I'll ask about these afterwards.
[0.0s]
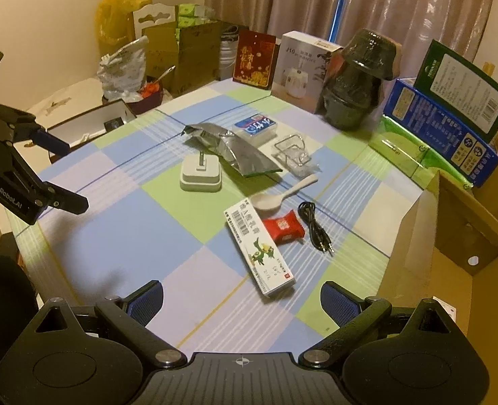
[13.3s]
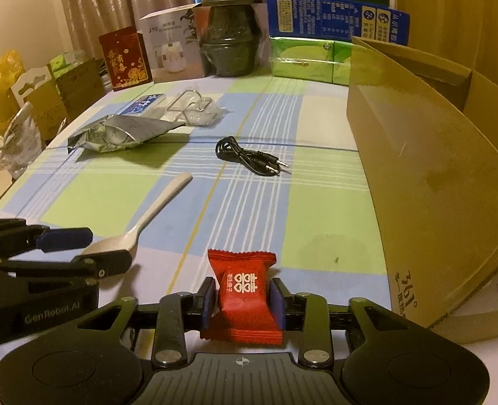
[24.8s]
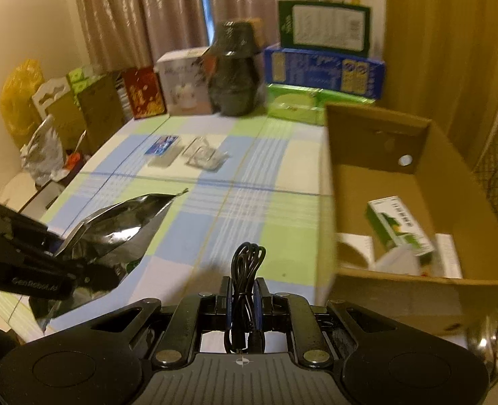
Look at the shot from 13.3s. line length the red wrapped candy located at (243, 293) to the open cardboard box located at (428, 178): 118 millimetres
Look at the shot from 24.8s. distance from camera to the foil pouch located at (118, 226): 181 millimetres
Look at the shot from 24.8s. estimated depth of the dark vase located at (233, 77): 570 millimetres
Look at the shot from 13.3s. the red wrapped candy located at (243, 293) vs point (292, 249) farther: point (292, 249)
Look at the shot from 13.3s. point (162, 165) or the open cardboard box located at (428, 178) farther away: point (162, 165)
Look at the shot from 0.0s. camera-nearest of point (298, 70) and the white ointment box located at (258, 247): the white ointment box located at (258, 247)
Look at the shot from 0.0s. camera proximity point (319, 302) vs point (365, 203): point (319, 302)
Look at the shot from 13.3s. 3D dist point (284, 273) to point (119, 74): 628 millimetres
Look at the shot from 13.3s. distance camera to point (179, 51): 489 millimetres
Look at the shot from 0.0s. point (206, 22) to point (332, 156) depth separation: 647 millimetres
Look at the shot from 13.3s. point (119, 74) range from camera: 527 millimetres
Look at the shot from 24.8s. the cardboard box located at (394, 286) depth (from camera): 163 millimetres
